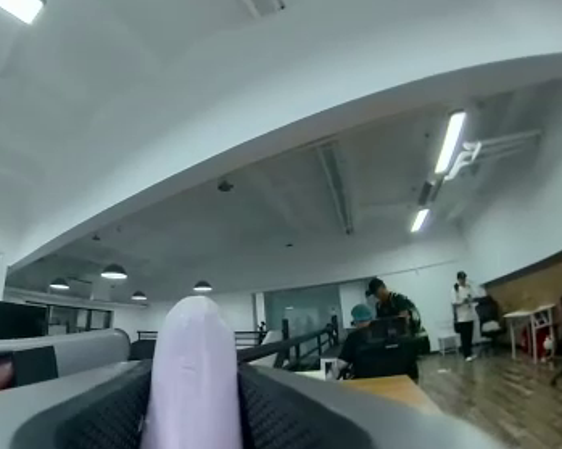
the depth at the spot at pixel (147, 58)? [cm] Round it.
194 cm

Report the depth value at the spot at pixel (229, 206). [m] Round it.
4.95 m

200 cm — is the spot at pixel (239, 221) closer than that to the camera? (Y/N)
N

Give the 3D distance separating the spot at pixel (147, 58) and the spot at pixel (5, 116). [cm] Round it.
214 cm

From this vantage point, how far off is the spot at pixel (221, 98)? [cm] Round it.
161 cm

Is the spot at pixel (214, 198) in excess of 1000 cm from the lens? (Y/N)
N

